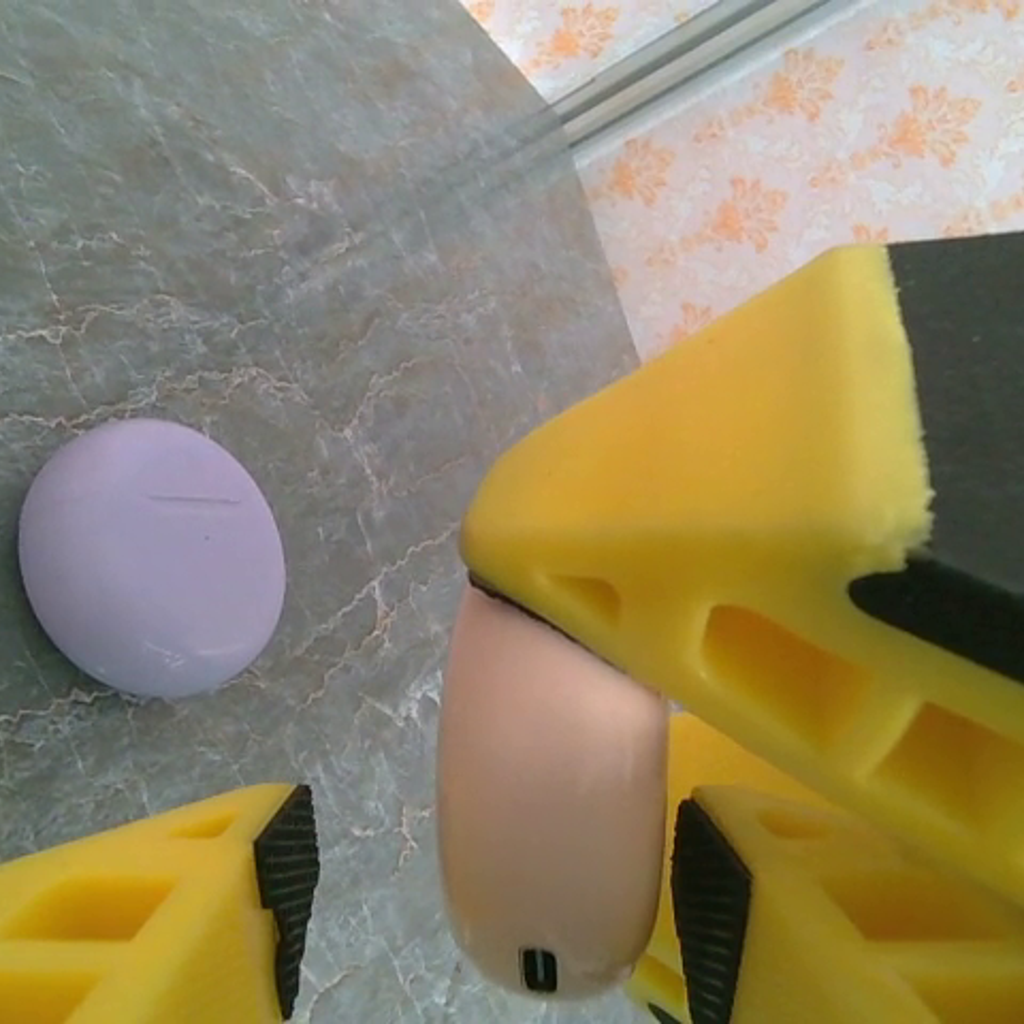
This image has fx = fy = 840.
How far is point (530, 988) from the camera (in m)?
0.07
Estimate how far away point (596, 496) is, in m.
0.06
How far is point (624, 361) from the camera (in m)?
0.53
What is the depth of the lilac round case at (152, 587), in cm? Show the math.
Physical size ≈ 4.7 cm
Endpoints: (152, 421), (152, 694)
Apparent size = 694 - 421 = 273 px
Distance from the camera = focal length * physical size / apparent size = 840 * 4.7 / 273 = 14.5 cm
